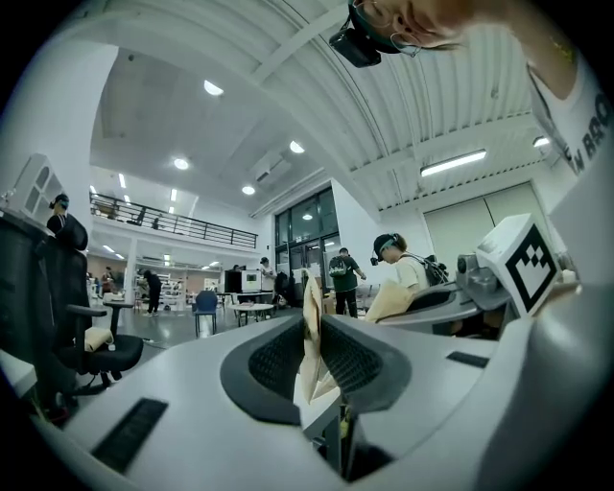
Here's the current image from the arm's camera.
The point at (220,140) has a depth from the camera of 156.4in.
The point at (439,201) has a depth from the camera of 108.8in.
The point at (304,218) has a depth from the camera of 230.9in.
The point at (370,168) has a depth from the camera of 81.0in.
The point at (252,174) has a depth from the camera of 219.7in.
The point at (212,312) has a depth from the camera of 87.3in.
